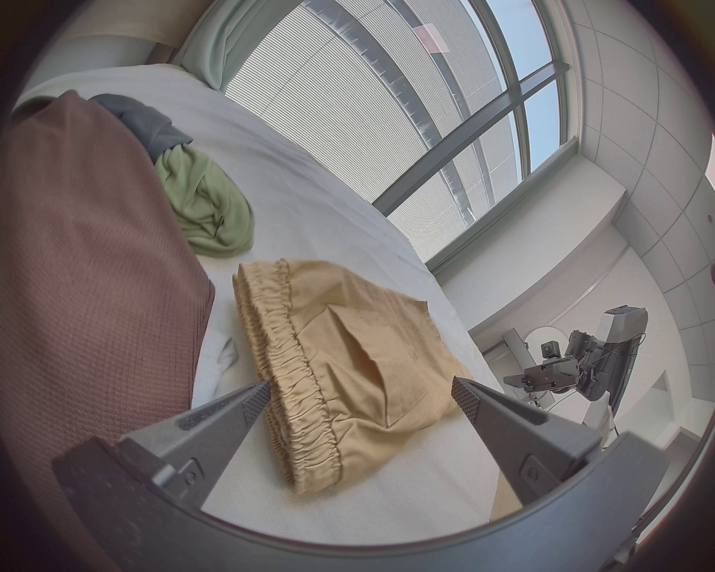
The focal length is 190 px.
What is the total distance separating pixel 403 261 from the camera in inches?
30.55

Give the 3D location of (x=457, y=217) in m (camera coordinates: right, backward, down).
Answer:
(1.020, -1.776, -0.704)

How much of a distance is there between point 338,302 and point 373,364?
7.4cm

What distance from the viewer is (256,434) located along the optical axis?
9.4 cm

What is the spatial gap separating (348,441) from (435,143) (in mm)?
1769

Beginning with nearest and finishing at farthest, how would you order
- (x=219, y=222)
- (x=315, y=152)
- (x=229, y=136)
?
(x=219, y=222) → (x=229, y=136) → (x=315, y=152)

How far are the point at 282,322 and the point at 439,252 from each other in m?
2.205

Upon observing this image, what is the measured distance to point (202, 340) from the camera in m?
0.096

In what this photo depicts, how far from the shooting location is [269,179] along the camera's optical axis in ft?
1.036

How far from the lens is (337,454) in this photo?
0.090m

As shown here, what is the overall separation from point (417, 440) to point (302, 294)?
0.217 meters

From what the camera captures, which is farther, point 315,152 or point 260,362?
point 315,152

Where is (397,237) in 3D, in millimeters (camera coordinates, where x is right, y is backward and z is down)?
(250, -1170, -308)

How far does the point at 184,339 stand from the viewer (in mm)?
81

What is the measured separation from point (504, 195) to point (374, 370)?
2.526m

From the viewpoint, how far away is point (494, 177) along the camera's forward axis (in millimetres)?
1513

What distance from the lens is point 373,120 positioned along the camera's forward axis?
96.7 centimetres

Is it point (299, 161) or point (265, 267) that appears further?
point (299, 161)

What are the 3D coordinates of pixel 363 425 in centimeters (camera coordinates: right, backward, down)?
(0.4, -11.2, 9.4)

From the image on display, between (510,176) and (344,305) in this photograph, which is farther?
(510,176)

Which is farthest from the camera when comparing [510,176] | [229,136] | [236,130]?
[510,176]

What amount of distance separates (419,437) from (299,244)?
0.298 meters

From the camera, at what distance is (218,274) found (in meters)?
0.142
